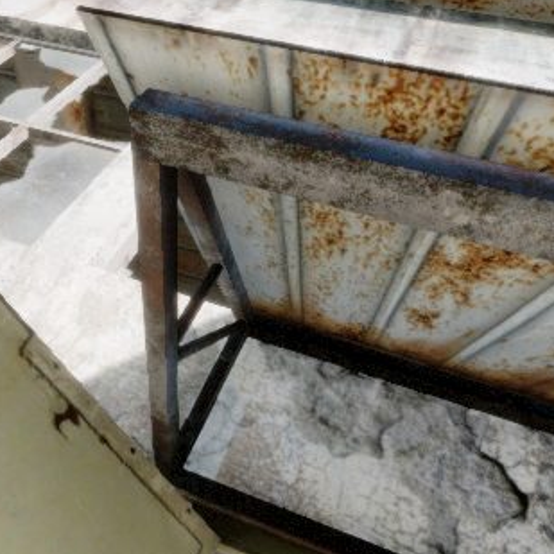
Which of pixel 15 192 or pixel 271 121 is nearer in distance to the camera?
pixel 271 121

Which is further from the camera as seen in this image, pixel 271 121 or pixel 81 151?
pixel 81 151

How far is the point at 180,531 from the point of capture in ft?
5.71

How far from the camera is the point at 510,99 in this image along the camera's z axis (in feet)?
2.86

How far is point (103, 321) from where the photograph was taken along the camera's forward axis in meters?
2.62

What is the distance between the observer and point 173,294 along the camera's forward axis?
1.41m

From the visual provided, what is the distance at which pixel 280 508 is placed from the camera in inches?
78.1

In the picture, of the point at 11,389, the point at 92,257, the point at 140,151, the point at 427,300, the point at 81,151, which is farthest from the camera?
the point at 81,151

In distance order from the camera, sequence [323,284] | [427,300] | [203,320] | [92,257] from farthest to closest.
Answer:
[92,257]
[203,320]
[323,284]
[427,300]

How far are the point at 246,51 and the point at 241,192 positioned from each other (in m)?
0.53

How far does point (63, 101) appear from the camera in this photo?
14.8 ft

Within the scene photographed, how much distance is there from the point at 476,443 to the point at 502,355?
528 millimetres

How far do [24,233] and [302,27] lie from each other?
6663mm

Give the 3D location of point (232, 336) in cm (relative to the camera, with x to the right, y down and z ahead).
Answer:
(-21, 27, 255)

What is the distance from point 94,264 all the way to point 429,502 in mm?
1972

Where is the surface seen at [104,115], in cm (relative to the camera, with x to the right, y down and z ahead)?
(-241, -220, 792)

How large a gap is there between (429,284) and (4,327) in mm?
1126

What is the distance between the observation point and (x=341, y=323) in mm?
2353

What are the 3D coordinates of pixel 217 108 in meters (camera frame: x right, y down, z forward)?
(-0.11, -0.30, 1.07)

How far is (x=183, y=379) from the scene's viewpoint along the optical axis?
2439 millimetres

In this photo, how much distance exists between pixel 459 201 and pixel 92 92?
7.68 meters

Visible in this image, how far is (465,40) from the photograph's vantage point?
217 inches

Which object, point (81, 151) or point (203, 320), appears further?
point (81, 151)
